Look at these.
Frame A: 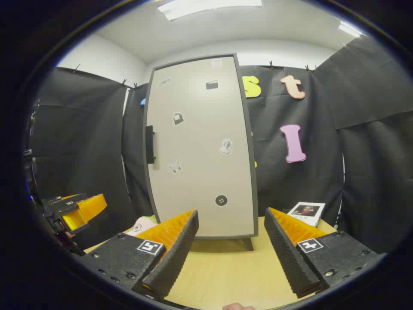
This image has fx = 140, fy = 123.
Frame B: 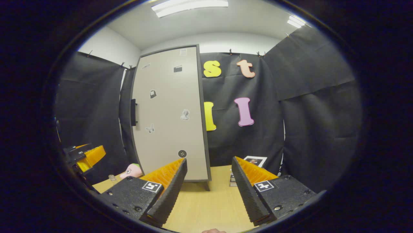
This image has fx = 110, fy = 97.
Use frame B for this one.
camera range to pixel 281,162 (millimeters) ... 784
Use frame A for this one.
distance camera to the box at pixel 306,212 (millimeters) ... 471
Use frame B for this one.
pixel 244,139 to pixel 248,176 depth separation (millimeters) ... 765
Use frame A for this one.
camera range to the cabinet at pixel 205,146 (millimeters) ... 427
